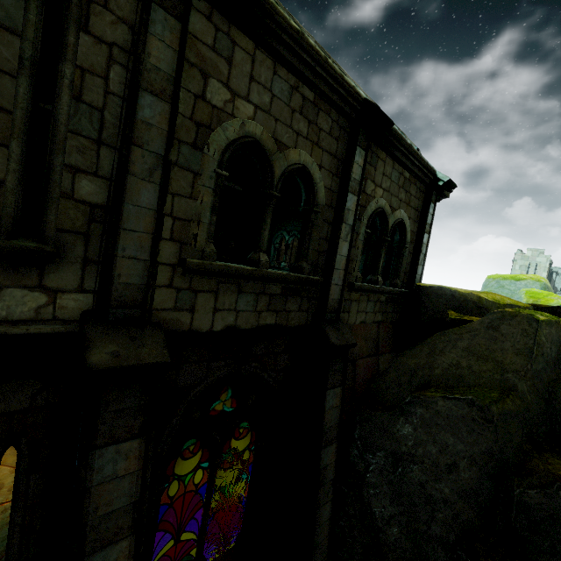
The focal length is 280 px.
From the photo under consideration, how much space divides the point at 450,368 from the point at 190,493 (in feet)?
23.7

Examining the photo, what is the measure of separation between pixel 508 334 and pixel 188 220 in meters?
6.14

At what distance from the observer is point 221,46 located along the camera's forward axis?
3.46 metres

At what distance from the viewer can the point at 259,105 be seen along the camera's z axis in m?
3.95

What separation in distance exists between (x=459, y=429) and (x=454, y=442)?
0.25m

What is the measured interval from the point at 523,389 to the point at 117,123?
7.30 metres

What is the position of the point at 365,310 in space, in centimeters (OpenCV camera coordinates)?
(209, 74, 684)

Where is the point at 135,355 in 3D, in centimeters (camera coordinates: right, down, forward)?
(-156, 81, 302)

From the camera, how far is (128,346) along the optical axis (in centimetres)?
304

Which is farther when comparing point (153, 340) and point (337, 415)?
point (337, 415)

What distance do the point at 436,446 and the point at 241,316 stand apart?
169 inches

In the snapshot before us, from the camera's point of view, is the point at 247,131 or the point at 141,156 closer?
the point at 141,156

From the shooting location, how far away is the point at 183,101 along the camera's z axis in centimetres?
327

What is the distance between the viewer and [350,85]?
4789mm

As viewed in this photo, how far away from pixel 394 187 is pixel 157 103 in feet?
18.2

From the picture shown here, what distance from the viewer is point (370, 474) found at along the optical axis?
18.7 ft

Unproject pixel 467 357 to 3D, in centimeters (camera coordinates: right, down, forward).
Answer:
(380, 156, 570)

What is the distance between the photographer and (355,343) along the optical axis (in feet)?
18.3

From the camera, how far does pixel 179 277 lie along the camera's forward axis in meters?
3.56

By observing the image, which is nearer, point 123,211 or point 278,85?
point 123,211

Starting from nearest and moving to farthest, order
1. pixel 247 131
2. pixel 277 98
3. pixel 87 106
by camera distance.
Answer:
pixel 87 106 → pixel 247 131 → pixel 277 98

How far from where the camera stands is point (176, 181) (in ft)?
11.0

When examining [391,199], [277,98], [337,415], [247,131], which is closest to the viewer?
[247,131]
